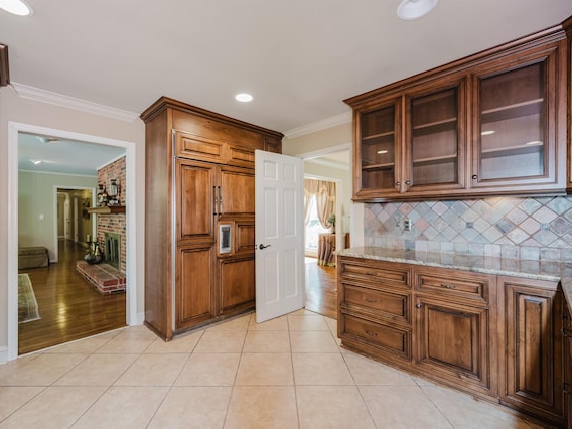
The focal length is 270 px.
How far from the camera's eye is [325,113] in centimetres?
321

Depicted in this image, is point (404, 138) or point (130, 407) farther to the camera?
point (404, 138)

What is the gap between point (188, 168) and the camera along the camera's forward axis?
2886 mm

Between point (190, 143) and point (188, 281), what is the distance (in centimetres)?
149

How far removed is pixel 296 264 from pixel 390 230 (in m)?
1.34

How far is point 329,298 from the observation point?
4132 mm

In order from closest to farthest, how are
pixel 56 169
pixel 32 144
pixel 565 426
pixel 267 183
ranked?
pixel 565 426 < pixel 267 183 < pixel 32 144 < pixel 56 169

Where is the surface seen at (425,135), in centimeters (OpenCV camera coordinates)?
(123, -70, 244)

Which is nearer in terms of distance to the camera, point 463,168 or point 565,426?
point 565,426

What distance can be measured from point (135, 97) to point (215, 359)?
103 inches

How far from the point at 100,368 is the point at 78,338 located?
0.78 meters

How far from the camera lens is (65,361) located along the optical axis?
91.7 inches

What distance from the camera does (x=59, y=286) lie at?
463 centimetres

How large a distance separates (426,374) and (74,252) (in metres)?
10.2

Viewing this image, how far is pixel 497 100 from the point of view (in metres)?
2.08

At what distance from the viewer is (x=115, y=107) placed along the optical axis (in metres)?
2.88

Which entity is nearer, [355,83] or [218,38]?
[218,38]

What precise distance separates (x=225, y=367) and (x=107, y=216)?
530 cm

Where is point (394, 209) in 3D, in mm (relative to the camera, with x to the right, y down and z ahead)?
(1129, -48, 2882)

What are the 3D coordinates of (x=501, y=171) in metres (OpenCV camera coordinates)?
(1.59, -0.32, 2.07)

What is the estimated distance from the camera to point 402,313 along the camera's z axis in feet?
7.23

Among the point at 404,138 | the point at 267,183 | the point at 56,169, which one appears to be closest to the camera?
the point at 404,138

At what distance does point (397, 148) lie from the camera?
250cm
